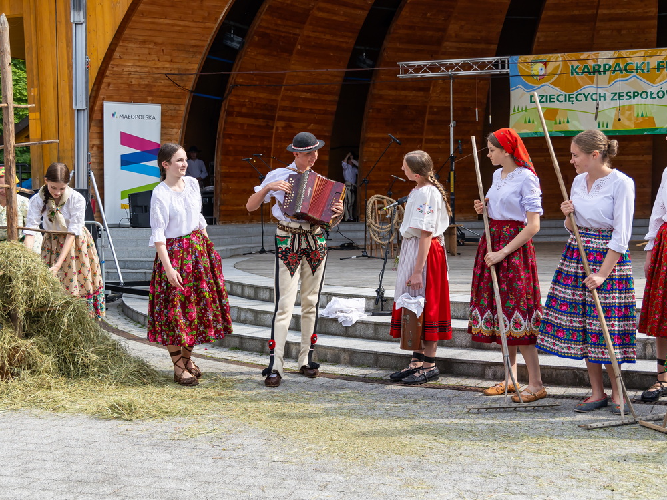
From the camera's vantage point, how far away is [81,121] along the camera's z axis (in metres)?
12.6

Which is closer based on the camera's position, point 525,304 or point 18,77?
point 525,304

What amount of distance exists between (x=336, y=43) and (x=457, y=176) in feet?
13.4

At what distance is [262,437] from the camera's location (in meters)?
3.96

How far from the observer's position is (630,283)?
433cm

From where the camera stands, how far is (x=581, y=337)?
4373 millimetres

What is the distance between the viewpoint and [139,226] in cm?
1267

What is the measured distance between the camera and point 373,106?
1660cm

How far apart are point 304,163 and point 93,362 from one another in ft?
6.70

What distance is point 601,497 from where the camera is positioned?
10.0 feet

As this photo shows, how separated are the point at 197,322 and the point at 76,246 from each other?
1504 millimetres

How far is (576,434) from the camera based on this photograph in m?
3.98

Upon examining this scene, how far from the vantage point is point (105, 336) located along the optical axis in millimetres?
5547

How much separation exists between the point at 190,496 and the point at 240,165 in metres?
13.2

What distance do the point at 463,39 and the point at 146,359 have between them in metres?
12.0

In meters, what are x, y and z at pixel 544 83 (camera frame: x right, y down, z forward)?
(3.89, -3.07, 14.04)

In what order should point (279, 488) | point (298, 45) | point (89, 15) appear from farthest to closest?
1. point (298, 45)
2. point (89, 15)
3. point (279, 488)

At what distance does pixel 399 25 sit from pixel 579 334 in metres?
12.5

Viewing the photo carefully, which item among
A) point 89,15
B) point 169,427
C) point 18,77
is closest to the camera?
point 169,427

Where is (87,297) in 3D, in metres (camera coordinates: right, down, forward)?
(-2.02, 0.39, 6.13)

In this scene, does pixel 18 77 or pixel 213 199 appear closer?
pixel 213 199

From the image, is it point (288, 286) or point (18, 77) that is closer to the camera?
point (288, 286)

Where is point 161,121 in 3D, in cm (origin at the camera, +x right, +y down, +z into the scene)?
(-323, -241, 1412)
